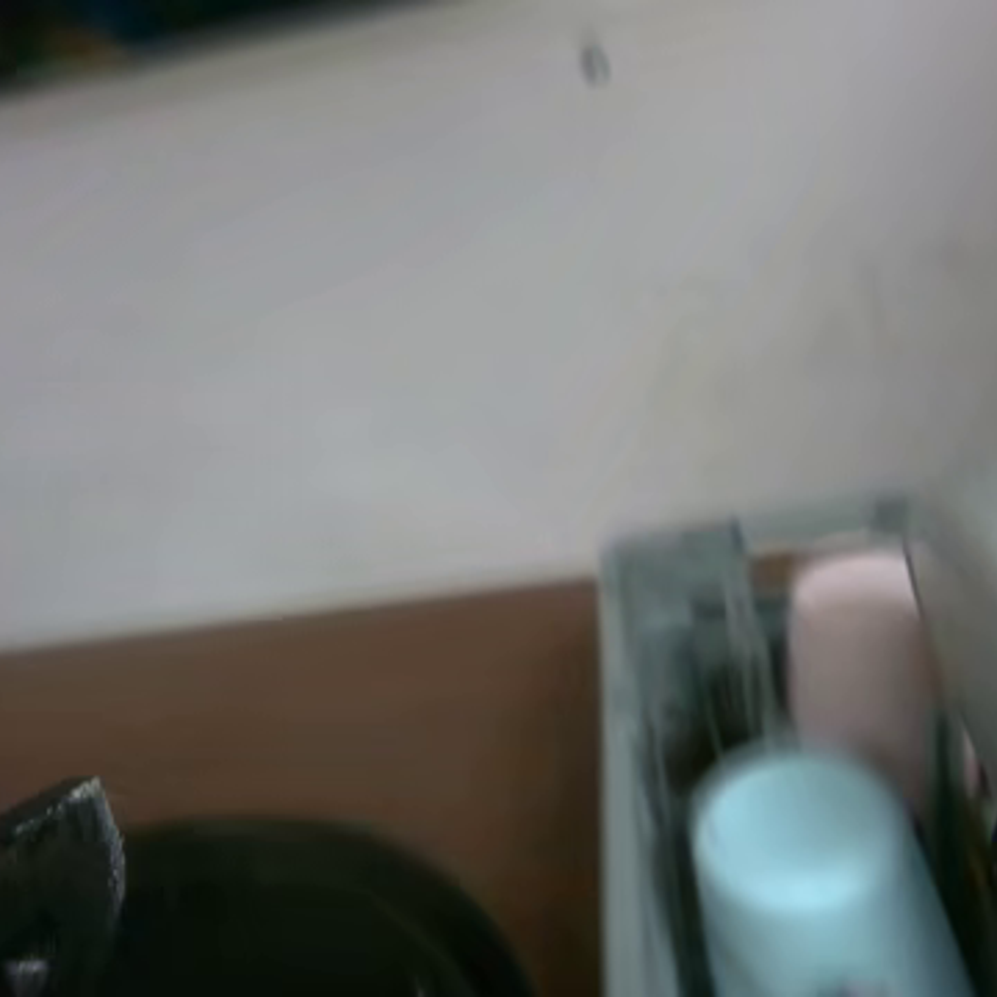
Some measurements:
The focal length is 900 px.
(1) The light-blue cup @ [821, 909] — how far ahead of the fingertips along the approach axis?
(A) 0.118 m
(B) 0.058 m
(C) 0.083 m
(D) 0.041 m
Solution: (C) 0.083 m
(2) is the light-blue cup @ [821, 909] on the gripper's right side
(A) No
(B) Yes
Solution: (B) Yes
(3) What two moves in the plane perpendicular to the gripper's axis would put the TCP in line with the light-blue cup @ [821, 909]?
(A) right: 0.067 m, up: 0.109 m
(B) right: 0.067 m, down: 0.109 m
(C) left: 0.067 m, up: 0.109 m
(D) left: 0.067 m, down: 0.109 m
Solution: (B) right: 0.067 m, down: 0.109 m
